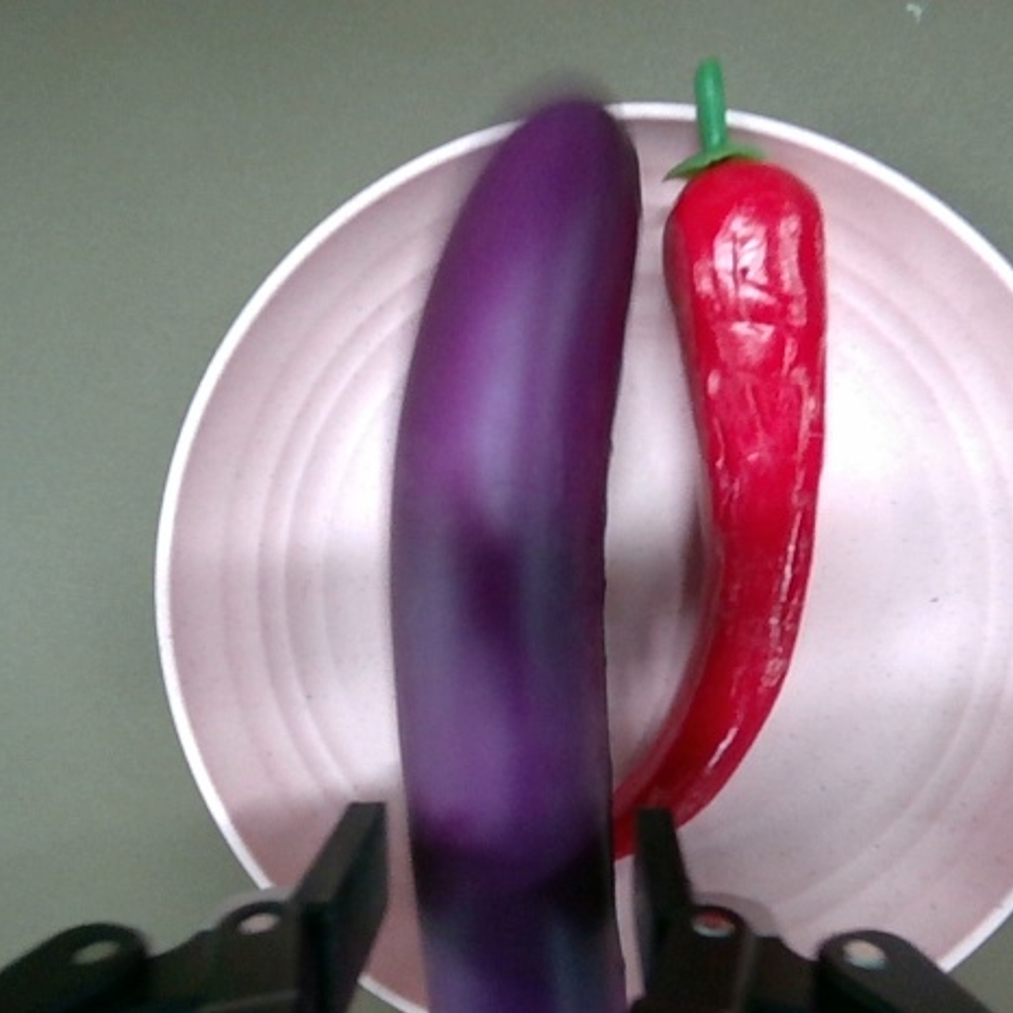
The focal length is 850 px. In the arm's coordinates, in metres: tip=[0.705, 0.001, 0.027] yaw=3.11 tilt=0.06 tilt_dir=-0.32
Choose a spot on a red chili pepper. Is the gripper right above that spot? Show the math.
Red chili pepper: pixel (744, 233)
Going straight down, the gripper lands at: (508, 849)
Gap right in the image: about 0.045 m
Gap up in the image: about 0.116 m
Image right, in the arm's axes = (cos(yaw), sin(yaw)) = (cos(3.11), sin(3.11)) = (-1.000, 0.032)
Image up, in the arm's axes = (-sin(yaw), cos(yaw)) = (-0.032, -1.000)
Move = gap right * image right + gap up * image up = 0.045 * (-1.000, 0.032) + 0.116 * (-0.032, -1.000) = (-0.049, -0.115) m
Target = tip + move = (0.705, 0.001) + (-0.049, -0.115) = (0.656, -0.114) m
Length of the move = sqrt((-0.049)^2 + (-0.115)^2) = 0.125 m
Lined up (within 0.02 m)? 0.125 >= 0.02, so no
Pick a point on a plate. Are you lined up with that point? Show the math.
Plate: pixel (914, 783)
Going straight down, the gripper lands at: (508, 849)
Gap right in the image: about 0.086 m
Gap up in the image: about 0.005 m
Image right, in the arm's axes = (cos(yaw), sin(yaw)) = (cos(3.11), sin(3.11)) = (-1.000, 0.032)
Image up, in the arm's axes = (-sin(yaw), cos(yaw)) = (-0.032, -1.000)
Move = gap right * image right + gap up * image up = 0.086 * (-1.000, 0.032) + 0.005 * (-0.032, -1.000) = (-0.086, -0.002) m
Target = tip + move = (0.705, 0.001) + (-0.086, -0.002) = (0.619, -0.001) m
Length of the move = sqrt((-0.086)^2 + (-0.002)^2) = 0.086 m
Lined up (within 0.02 m)? 0.086 >= 0.02, so no
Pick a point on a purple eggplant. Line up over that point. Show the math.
Purple eggplant: pixel (498, 516)
Going straight down, the gripper lands at: (508, 849)
Gap right in the image: about 0.003 m
Gap up in the image: about 0.066 m
Image right, in the arm's axes = (cos(yaw), sin(yaw)) = (cos(3.11), sin(3.11)) = (-1.000, 0.032)
Image up, in the arm's axes = (-sin(yaw), cos(yaw)) = (-0.032, -1.000)
Move = gap right * image right + gap up * image up = 0.003 * (-1.000, 0.032) + 0.066 * (-0.032, -1.000) = (-0.005, -0.066) m
Target = tip + move = (0.705, 0.001) + (-0.005, -0.066) = (0.700, -0.065) m
Length of the move = sqrt((-0.005)^2 + (-0.066)^2) = 0.066 m
Lined up before moving (within 0.02 m)? 0.066 >= 0.02, so no
